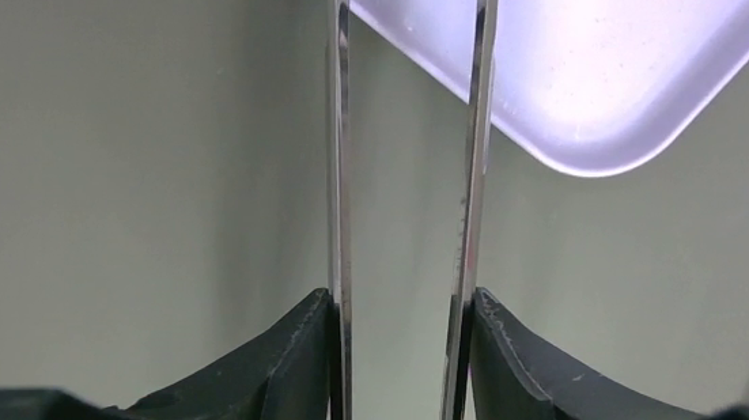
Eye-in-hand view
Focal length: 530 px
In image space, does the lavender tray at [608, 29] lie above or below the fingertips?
Above.

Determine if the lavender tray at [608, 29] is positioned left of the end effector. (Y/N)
N.

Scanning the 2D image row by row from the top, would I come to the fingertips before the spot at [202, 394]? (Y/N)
Y.

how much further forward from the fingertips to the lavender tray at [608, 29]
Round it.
Roughly 9 centimeters.

